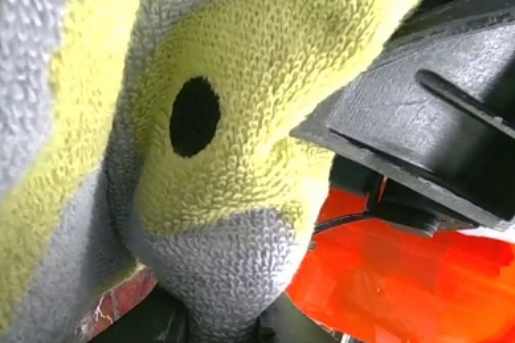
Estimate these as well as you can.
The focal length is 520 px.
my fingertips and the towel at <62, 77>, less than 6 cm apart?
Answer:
no
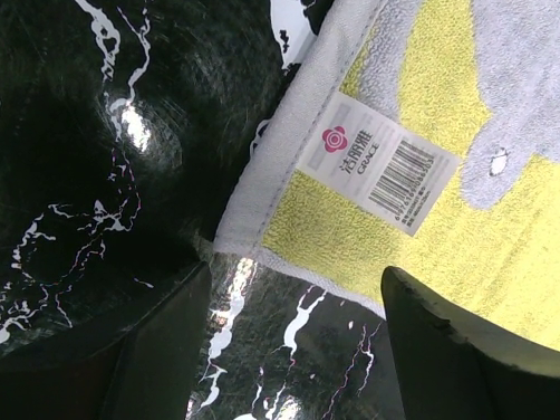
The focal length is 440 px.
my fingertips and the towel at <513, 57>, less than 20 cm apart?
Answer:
yes
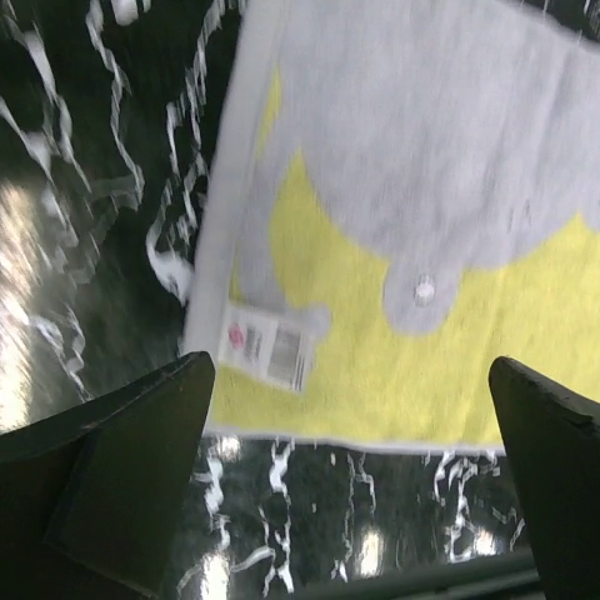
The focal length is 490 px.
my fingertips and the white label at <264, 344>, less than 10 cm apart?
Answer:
yes
